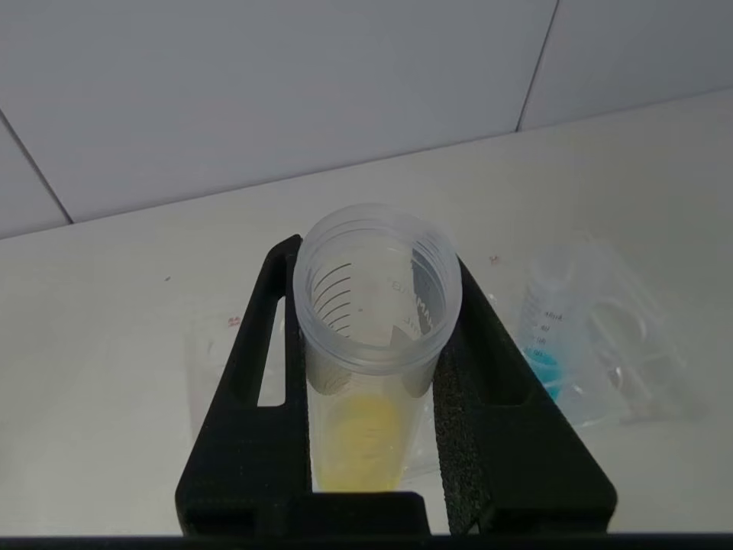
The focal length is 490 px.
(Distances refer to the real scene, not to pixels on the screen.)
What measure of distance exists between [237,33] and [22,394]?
27.3 centimetres

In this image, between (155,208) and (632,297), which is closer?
(632,297)

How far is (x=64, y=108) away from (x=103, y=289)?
0.423 feet

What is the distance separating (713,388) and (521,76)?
263 millimetres

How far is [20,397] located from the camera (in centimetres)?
29.8

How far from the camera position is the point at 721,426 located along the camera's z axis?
30.9cm

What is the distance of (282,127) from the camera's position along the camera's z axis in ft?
1.240

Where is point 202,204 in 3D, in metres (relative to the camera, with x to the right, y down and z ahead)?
(-0.138, -0.059, 0.402)

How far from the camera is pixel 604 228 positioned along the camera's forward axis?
0.400 metres

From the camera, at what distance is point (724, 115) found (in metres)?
0.491

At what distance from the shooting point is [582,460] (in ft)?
0.230

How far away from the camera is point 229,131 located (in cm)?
36.7

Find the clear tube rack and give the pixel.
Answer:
[608, 344]

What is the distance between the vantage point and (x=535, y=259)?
37.8 centimetres

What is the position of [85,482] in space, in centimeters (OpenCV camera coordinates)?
(-16.3, 12.0, 27.0)

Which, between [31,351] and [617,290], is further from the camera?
[617,290]

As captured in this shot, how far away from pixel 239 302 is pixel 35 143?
18.2 centimetres

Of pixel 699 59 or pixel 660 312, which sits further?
pixel 699 59
